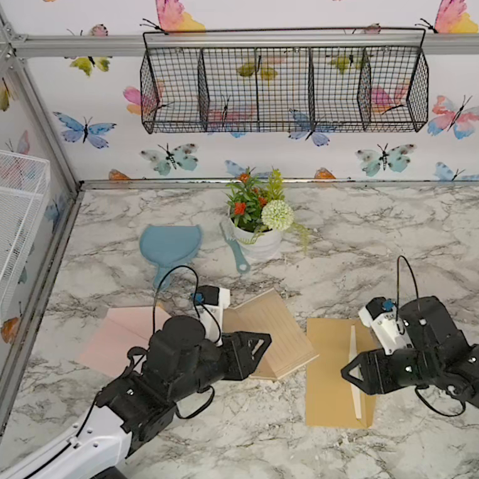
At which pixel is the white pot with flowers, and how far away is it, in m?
(258, 213), 0.973 m
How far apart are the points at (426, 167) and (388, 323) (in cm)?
60.1
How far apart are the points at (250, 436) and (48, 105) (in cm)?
84.1
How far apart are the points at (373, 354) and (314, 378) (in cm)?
21.1
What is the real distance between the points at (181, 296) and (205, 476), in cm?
36.3
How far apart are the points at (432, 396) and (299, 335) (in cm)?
27.5
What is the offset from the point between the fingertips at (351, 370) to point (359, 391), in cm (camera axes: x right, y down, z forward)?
2.5, 5.8, 5.9
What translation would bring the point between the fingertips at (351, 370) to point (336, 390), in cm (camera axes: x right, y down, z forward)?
-1.8, 5.7, 6.3
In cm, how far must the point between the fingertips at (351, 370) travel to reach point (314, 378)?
10.6
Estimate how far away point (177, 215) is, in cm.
117.5
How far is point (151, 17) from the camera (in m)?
0.941
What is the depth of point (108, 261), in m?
1.084
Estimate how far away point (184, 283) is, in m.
1.051
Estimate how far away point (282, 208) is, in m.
0.947
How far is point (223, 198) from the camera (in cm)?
99.3
